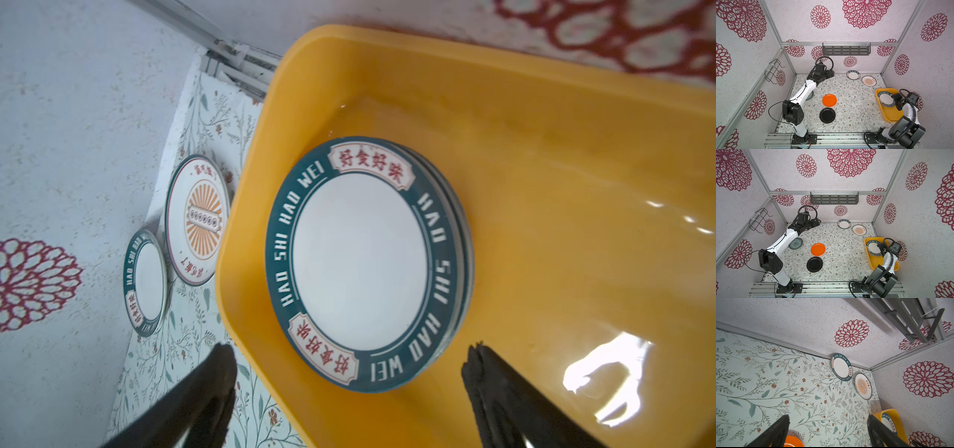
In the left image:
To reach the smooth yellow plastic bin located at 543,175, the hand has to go right.
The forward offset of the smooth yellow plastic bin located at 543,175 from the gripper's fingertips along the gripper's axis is 9.2 centimeters.
